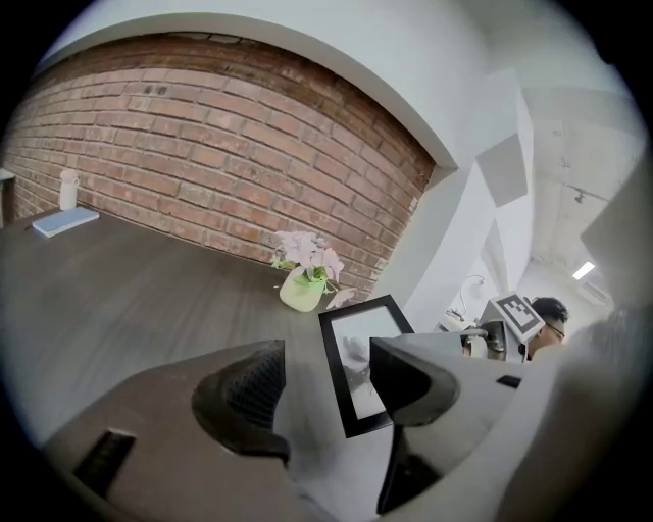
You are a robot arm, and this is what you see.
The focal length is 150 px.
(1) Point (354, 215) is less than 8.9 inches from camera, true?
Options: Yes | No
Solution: No
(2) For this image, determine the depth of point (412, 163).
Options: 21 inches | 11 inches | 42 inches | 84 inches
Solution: 21 inches
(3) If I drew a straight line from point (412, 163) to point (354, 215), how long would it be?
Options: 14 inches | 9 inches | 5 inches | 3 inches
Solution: 14 inches
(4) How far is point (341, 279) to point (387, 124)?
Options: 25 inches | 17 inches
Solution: 25 inches
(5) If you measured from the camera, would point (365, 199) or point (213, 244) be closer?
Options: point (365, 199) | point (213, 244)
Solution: point (213, 244)
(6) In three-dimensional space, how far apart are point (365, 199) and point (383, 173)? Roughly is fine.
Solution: 5 inches.
